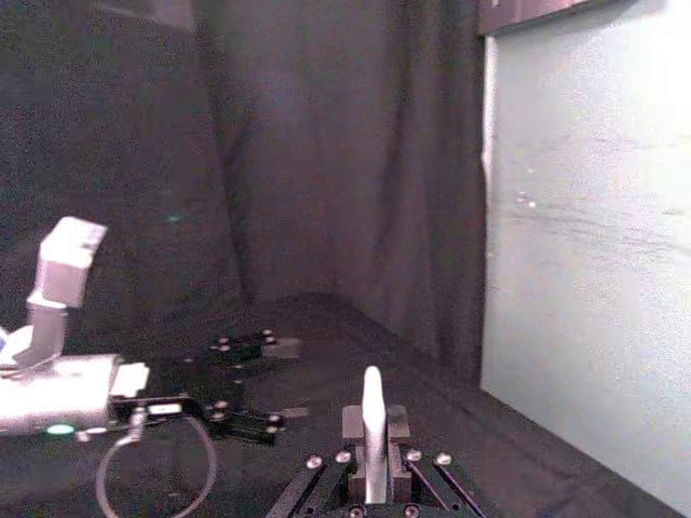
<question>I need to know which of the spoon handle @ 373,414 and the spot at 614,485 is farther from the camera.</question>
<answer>the spot at 614,485</answer>
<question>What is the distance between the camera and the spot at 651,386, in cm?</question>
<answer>63.8 cm</answer>
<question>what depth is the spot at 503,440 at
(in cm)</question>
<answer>43.3 cm</answer>
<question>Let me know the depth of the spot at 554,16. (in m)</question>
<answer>0.643 m</answer>
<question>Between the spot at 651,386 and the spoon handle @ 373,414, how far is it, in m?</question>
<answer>0.683 m</answer>
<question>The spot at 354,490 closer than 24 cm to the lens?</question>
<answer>yes</answer>
